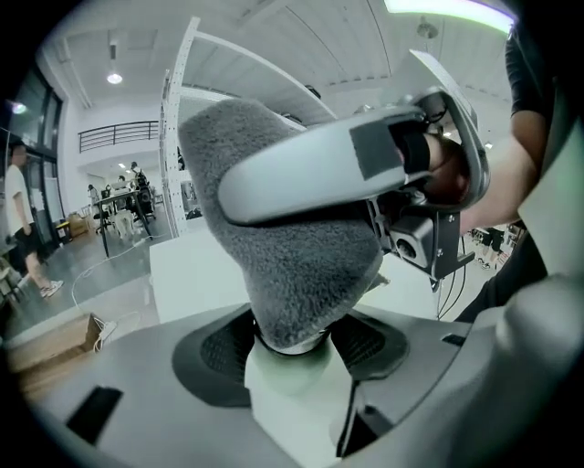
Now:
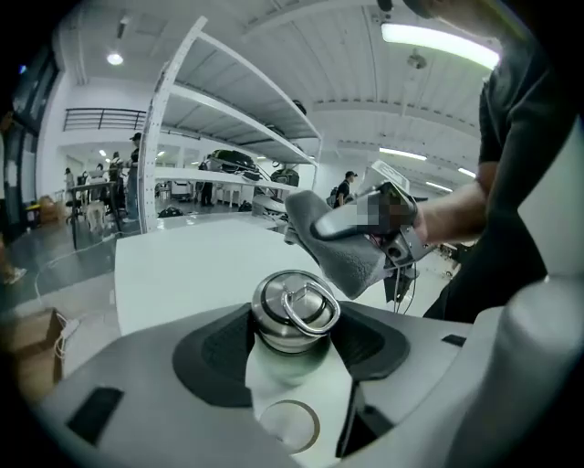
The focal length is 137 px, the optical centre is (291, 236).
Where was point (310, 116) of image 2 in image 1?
[325, 100]
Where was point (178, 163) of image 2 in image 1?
hidden
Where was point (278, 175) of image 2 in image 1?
hidden
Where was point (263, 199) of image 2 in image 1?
hidden
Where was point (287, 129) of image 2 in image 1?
[304, 116]
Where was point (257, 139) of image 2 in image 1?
hidden
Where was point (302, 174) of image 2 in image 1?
hidden
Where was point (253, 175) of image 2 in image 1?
hidden
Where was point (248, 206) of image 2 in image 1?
hidden
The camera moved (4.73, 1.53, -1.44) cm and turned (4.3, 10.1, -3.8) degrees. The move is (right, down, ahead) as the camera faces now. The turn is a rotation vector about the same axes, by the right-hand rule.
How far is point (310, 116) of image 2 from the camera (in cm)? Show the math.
In image 1: (325, 100)
Lens distortion: too large to triangulate
Depth ≈ 237.5 cm
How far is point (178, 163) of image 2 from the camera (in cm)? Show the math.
In image 1: hidden, so can't triangulate
Depth ≈ 453.6 cm
